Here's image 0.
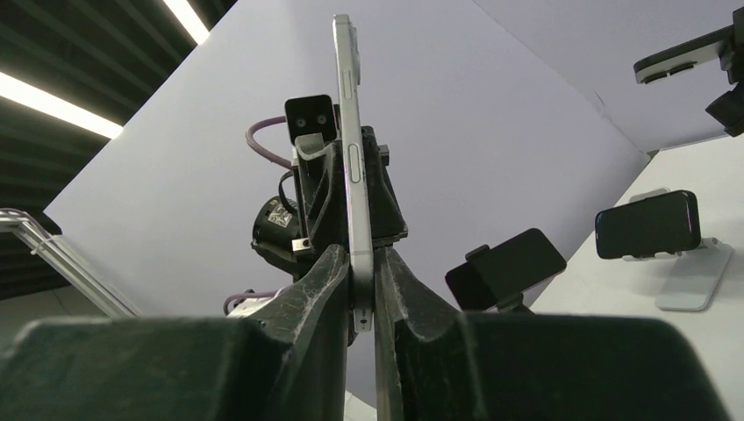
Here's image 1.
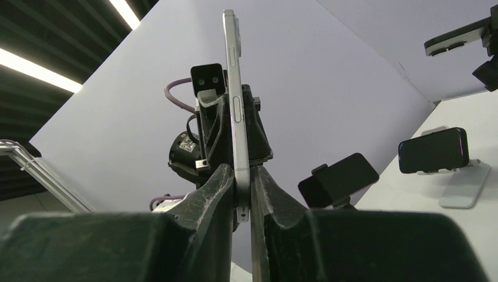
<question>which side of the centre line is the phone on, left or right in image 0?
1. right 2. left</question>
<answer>1. right</answer>
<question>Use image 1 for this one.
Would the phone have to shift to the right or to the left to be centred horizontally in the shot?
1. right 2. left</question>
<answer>2. left</answer>
